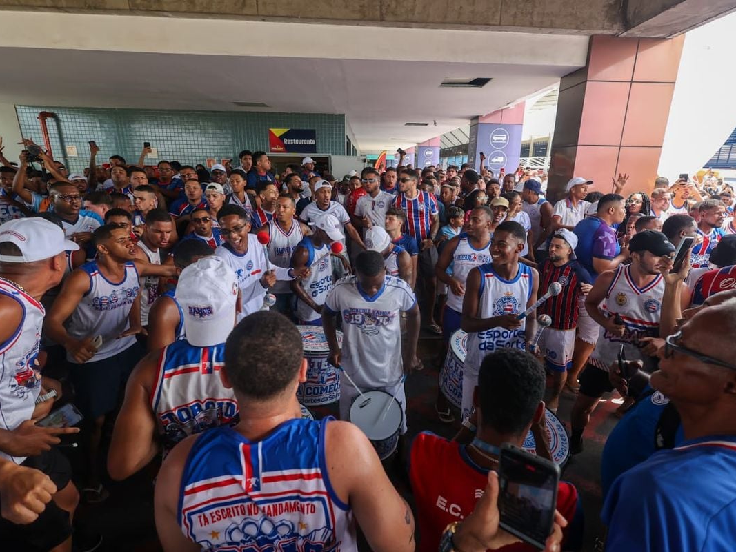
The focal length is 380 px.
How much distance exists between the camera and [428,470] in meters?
1.67

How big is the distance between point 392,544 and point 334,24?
7.79 m

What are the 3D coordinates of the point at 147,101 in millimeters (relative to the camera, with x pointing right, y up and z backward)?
(-6768, 5357, -12110)

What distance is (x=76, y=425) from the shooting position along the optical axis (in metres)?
3.38

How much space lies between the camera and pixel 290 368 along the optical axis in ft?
4.68

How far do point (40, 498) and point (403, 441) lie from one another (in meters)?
2.56

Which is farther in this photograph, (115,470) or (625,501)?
(115,470)

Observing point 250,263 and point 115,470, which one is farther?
point 250,263

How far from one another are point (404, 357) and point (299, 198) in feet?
18.2

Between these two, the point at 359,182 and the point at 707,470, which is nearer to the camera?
the point at 707,470

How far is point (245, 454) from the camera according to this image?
1.34 m

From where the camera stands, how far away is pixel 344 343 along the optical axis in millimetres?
3407

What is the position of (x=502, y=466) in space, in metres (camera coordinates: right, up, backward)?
(0.36, -0.51, -1.01)

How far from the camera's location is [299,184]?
8.13 meters

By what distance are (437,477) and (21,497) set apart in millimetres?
1546

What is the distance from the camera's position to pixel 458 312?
14.9ft

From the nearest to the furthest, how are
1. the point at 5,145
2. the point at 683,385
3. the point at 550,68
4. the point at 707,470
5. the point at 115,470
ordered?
the point at 707,470
the point at 683,385
the point at 115,470
the point at 550,68
the point at 5,145

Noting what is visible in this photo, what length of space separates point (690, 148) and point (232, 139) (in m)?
13.4

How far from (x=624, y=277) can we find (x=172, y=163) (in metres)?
10.4

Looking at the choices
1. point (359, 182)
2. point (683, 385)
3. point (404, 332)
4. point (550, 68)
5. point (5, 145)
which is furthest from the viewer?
point (5, 145)

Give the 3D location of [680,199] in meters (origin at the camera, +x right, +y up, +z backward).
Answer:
(6.03, 1.48, -7.18)

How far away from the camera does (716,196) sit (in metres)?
9.40

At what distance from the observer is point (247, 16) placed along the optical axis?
6729 mm
